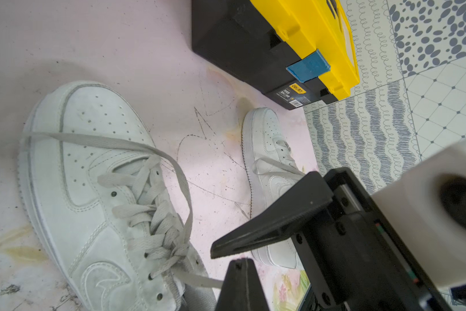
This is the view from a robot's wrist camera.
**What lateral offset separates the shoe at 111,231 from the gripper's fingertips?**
Left by 0.098 meters.

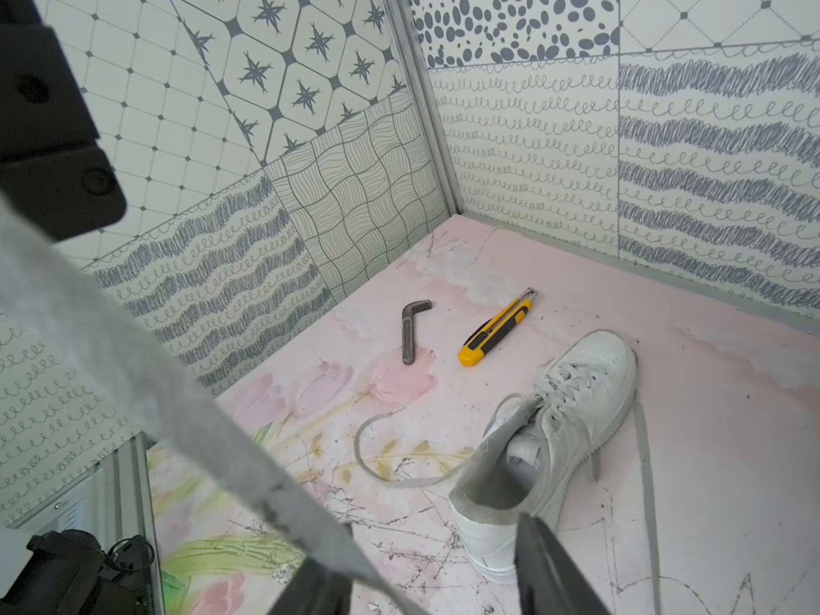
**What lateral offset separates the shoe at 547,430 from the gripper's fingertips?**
Right by 0.098 meters.

